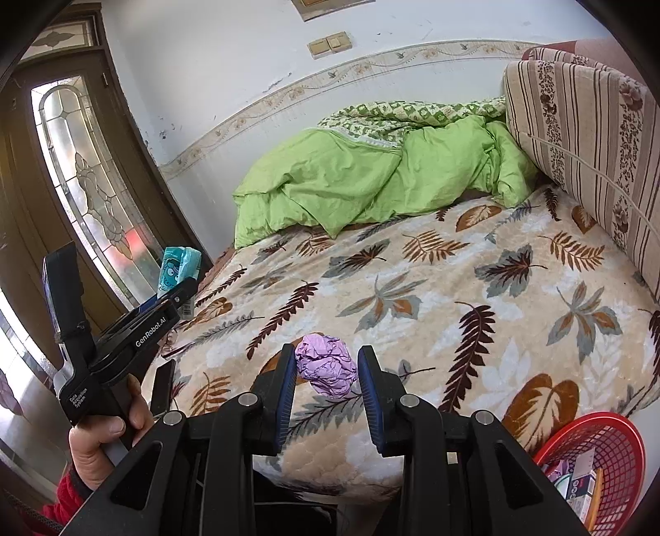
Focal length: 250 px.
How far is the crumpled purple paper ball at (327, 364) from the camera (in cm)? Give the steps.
True size ≈ 3.6 cm
Endpoints: (301, 340), (351, 386)
Apparent size = √((351 − 301)² + (386 − 340)²) = 68 px
Distance from the camera = focal length × true size / apparent size = 250 × 3.6 / 68 = 13.2 cm
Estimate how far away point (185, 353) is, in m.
0.560
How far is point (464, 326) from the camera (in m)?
0.345
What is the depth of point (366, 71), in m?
0.745
